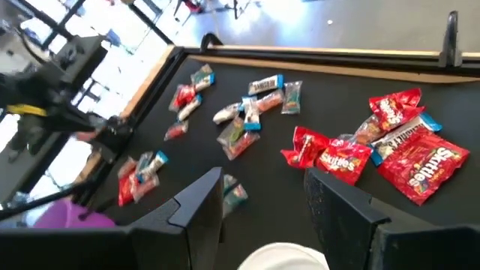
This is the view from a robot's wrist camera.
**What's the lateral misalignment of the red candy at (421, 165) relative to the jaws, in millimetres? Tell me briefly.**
Best guess: 209 millimeters to the right.

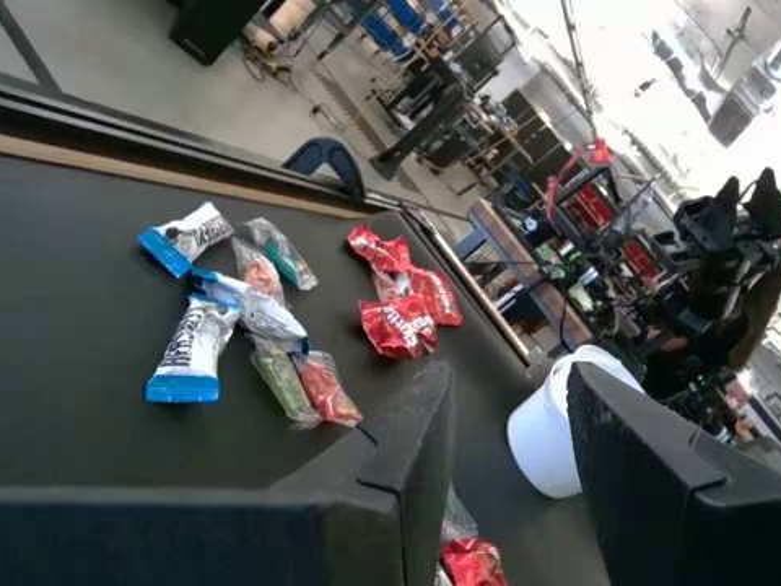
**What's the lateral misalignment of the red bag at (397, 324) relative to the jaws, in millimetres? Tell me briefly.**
Best guess: 80 millimeters to the left.

